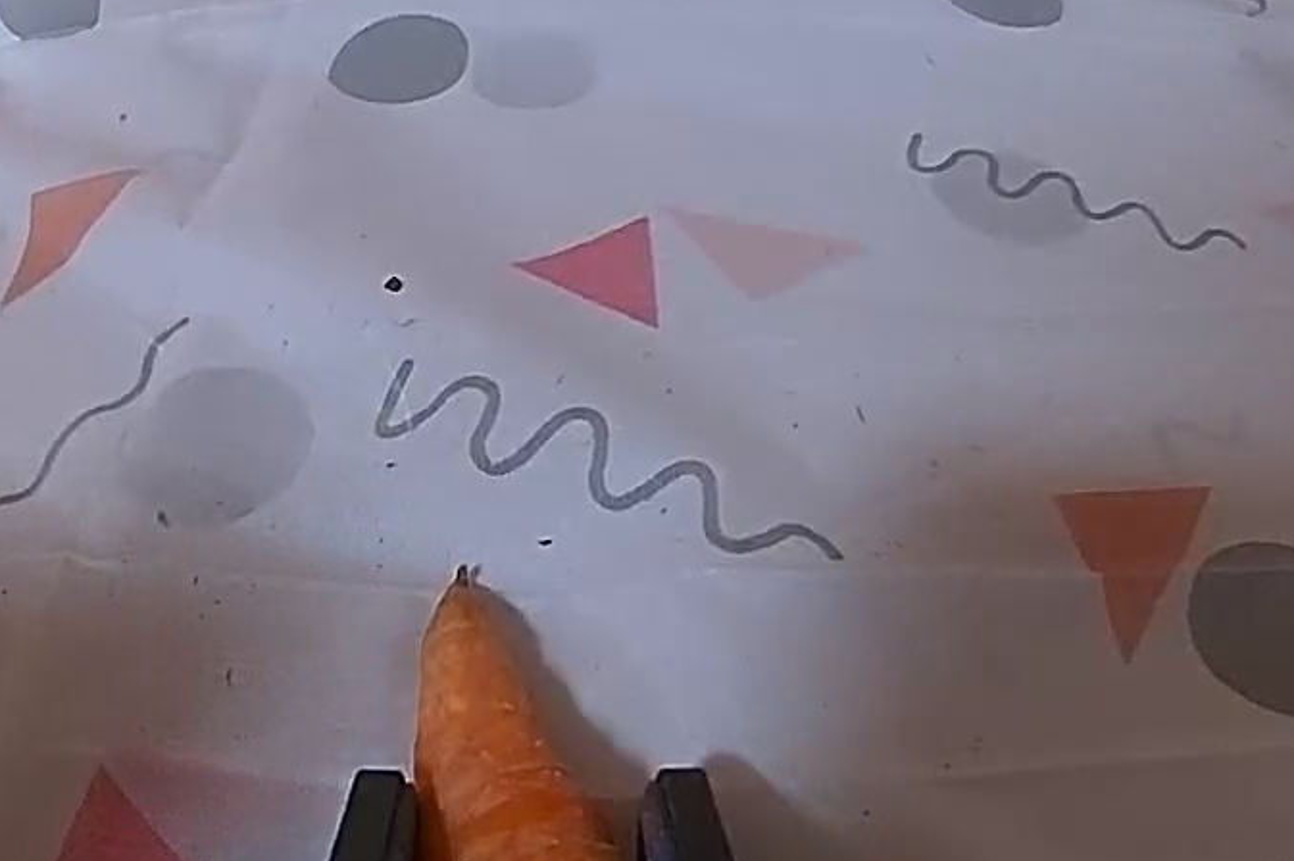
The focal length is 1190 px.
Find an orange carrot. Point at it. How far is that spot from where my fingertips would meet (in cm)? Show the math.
Where the fingertips would meet: at (532, 816), depth ≈ 12.9 cm
Orange carrot: at (508, 798), depth ≈ 11.6 cm
Forward = object depth - fingertip depth = 11.6 - 12.9 = -1.3 cm
Right of the fingertips ≈ -0.3 cm
Down from the fingertips ≈ -0.6 cm
Total distance = √(forward² + right² + down²) = √((-1.3)² + (-0.3)² + (-0.6)²) = 1.5 cm
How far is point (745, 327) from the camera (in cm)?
18.2
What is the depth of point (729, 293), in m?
0.19
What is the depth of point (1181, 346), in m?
0.17
